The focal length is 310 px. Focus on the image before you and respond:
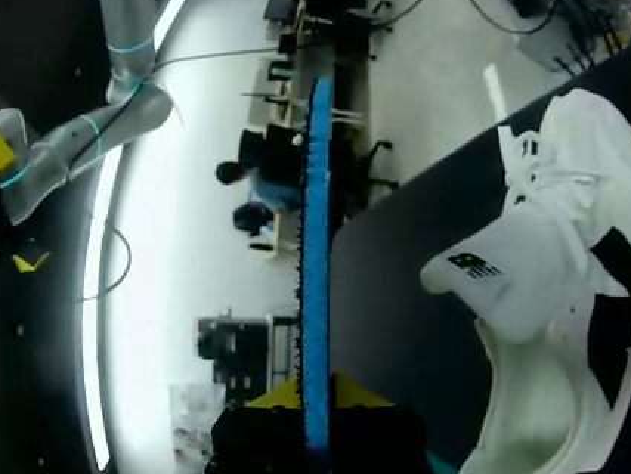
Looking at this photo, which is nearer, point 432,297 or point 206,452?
point 432,297

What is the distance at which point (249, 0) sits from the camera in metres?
3.532

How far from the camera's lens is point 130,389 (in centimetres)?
259.3

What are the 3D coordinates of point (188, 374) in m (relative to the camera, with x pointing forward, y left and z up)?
(2.744, 1.293, -1.365)

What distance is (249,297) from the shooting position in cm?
299.6

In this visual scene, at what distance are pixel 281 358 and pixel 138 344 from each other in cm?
151.8

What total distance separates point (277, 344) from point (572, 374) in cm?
314.0

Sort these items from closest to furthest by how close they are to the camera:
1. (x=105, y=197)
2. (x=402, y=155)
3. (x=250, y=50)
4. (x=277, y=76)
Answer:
(x=402, y=155), (x=105, y=197), (x=277, y=76), (x=250, y=50)

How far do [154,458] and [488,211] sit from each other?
3.887 meters

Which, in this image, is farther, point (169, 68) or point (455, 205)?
point (169, 68)

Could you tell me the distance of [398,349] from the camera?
1.516ft

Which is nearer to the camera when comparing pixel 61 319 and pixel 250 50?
pixel 61 319

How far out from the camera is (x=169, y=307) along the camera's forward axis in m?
2.820

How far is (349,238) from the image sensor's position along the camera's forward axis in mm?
762

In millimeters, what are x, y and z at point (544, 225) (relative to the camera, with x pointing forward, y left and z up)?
(128, -116, 8)

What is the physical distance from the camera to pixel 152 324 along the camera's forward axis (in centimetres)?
275.7

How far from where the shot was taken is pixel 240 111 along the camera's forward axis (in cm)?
328.1

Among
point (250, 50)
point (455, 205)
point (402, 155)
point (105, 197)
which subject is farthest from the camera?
point (250, 50)

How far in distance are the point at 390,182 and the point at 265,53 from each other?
2.569 meters

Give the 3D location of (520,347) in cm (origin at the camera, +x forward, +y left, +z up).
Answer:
(16.7, -13.8, -7.2)

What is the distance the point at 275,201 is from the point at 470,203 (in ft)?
6.498

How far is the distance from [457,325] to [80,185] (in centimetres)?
341.1

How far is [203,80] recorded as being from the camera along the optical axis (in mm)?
3252
